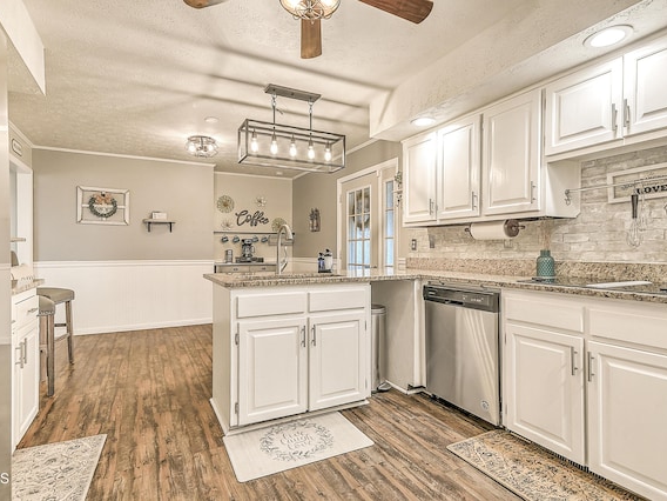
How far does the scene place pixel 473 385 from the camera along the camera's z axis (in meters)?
2.42

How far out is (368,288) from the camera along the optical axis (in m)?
2.62

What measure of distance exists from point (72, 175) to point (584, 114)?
18.3 ft

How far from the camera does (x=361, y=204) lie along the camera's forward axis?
15.6 ft

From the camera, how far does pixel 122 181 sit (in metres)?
5.12

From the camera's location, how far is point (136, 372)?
341 cm

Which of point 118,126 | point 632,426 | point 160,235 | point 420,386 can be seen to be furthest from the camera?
point 160,235

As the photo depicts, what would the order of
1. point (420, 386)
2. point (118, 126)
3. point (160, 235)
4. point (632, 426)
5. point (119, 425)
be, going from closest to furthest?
point (632, 426)
point (119, 425)
point (420, 386)
point (118, 126)
point (160, 235)

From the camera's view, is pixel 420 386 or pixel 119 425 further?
pixel 420 386

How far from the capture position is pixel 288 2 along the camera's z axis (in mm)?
1599

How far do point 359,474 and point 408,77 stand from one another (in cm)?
276

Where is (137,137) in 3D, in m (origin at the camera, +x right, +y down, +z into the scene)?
(-2.31, -1.34, 4.32)

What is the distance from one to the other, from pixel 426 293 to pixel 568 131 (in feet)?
4.42

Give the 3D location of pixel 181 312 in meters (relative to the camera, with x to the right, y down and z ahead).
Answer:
(-2.27, 0.92, 5.47)

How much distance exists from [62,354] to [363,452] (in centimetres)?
360

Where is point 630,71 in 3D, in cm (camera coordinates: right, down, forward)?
(148, -89, 189)

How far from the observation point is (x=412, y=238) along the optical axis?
3.82m

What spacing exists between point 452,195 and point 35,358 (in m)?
3.11

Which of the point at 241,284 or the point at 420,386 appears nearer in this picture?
the point at 241,284

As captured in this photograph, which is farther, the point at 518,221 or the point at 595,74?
the point at 518,221

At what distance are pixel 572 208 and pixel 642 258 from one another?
0.46m

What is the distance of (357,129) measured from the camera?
414 cm

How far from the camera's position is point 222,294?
7.74ft
